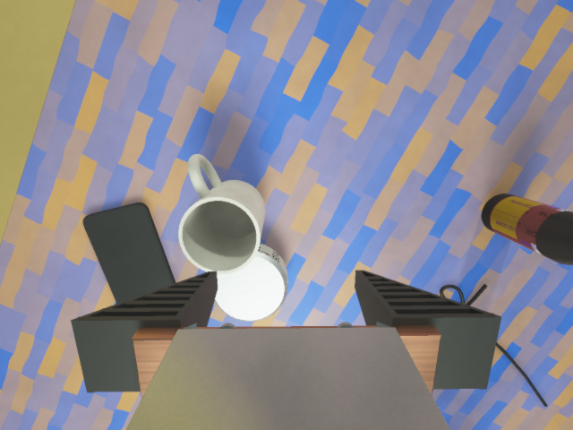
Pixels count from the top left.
Relative to the camera, the mug at x=221, y=222 sits at a depth of 35.7 centimetres.
The distance between the camera and the can at x=254, y=288 comes out to 34.5 centimetres.
The surface at x=490, y=118 sits 33.7 centimetres from the camera.
The 3D distance between the phone at x=129, y=250 and the surface at x=355, y=230 comes to 25.8 centimetres.
The bottle at x=532, y=226 lies at roughly 29.1 centimetres from the camera.
In camera coordinates, the phone at x=129, y=250 has a depth of 36.0 centimetres.
The surface at x=355, y=230 appears at a camera distance of 36.7 centimetres.
Along the camera's viewing axis, the surface at x=177, y=90 is 32.5 centimetres out.
